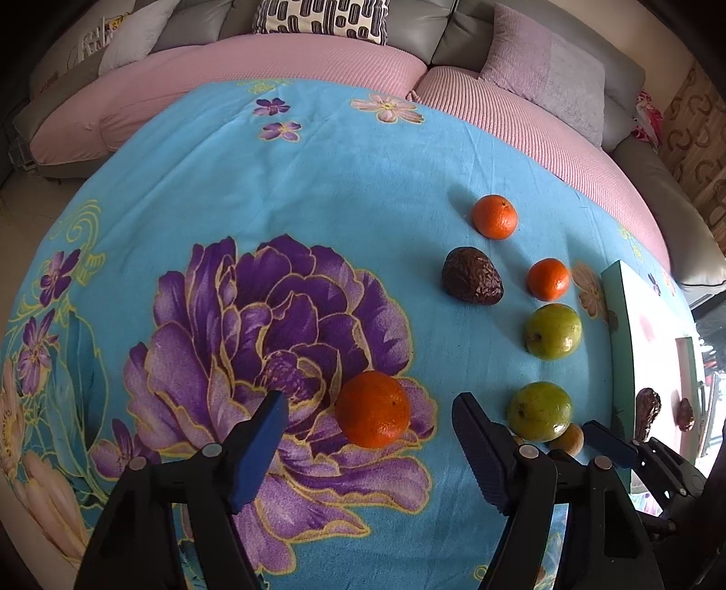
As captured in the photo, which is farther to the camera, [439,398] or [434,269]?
[434,269]

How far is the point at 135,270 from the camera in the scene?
0.131 meters

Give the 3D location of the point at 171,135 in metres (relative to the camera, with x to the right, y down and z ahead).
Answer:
(-0.198, -0.186, 0.182)

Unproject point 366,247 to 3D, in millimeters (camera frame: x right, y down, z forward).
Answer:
(-1, -47, 174)

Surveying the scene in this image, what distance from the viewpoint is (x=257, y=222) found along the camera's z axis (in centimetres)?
16.4

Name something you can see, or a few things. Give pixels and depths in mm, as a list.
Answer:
- blue floral cloth (317, 191): 186 mm
- tangerine (372, 408): 113 mm

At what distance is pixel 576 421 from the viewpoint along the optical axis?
15.4 cm

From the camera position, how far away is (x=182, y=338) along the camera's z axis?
0.415ft

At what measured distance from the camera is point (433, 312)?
164 millimetres

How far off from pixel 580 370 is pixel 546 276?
82 mm

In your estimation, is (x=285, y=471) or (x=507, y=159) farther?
(x=507, y=159)

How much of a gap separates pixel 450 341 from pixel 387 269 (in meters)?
0.058

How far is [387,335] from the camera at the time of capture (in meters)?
0.152

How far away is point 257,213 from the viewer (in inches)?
6.59

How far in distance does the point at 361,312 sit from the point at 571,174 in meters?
0.467

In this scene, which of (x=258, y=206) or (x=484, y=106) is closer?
(x=258, y=206)

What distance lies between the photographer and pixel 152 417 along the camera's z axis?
109 mm

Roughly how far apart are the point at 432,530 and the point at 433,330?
115 millimetres
